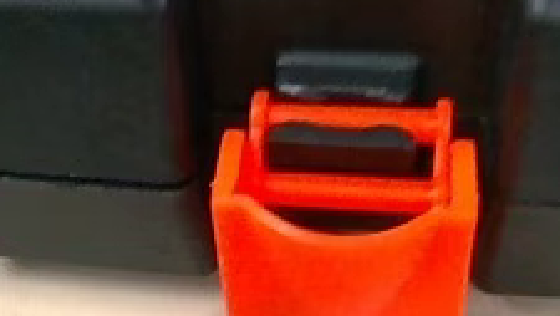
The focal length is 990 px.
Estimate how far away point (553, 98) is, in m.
0.101
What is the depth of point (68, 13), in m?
0.104
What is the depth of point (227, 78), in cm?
11.8
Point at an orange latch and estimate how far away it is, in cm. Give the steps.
Pixel: (374, 297)
Endpoints: (216, 225), (474, 236)
Size in pixels = sqrt((474 - 216)^2 + (236 - 225)^2) = 258 px
Actual size: about 2.9 cm
Depth = focal length * actual size / size in pixels = 990 * 2.9 / 258 = 11.1 cm
